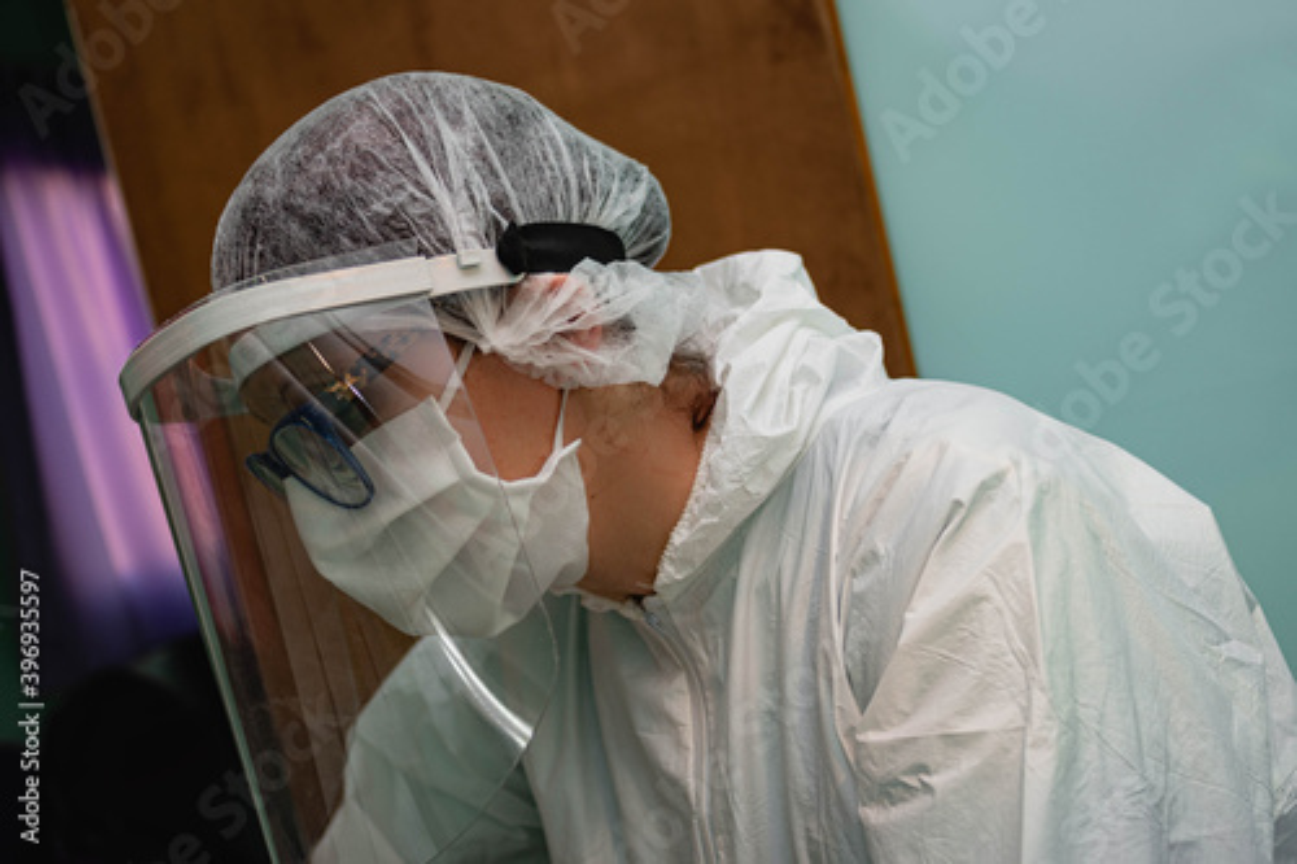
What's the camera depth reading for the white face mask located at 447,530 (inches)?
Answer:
30.9 in
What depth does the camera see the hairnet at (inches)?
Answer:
31.2 in
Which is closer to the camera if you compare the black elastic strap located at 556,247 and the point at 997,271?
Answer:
the black elastic strap located at 556,247
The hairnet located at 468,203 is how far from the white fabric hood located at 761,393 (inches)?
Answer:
6.1 in
